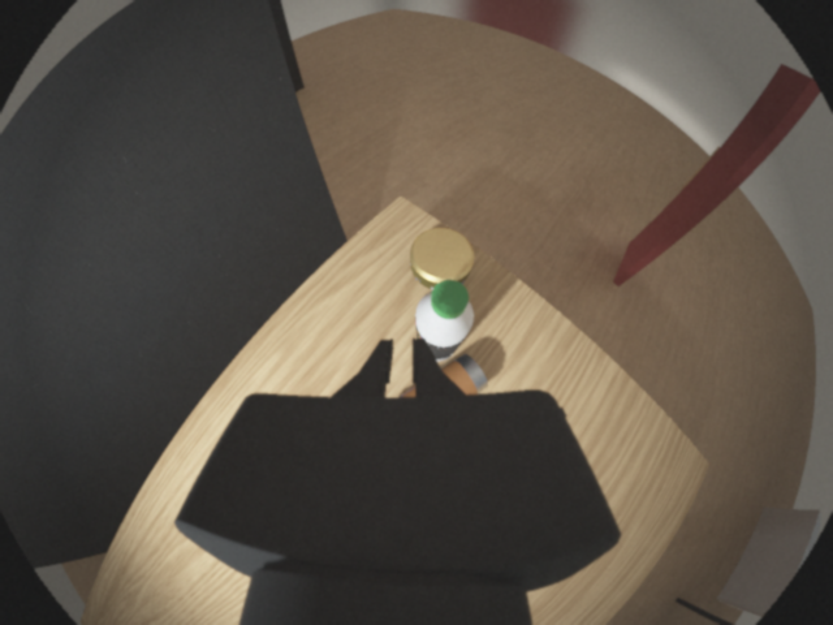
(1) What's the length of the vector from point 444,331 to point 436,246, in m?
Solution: approximately 0.159 m
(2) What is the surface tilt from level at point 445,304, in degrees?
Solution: approximately 1°
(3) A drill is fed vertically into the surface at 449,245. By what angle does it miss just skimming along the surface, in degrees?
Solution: approximately 90°
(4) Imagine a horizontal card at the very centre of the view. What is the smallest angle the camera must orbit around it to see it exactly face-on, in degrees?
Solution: approximately 19°
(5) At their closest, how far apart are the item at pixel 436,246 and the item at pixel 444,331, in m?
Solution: approximately 0.039 m
